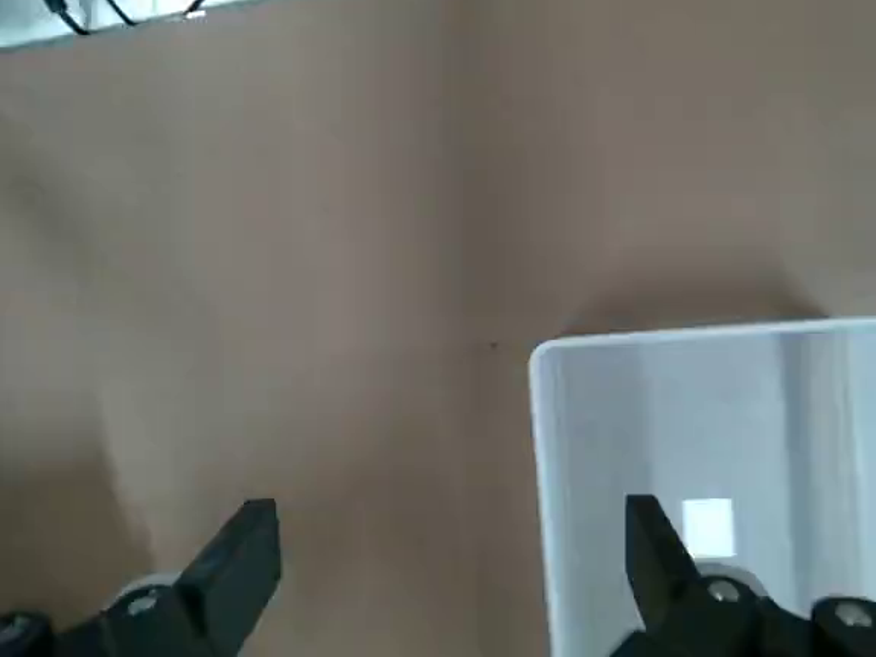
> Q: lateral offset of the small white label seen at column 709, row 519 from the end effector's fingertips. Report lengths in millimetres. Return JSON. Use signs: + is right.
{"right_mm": 174}
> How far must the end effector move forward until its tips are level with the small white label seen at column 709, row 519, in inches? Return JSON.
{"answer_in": 11}
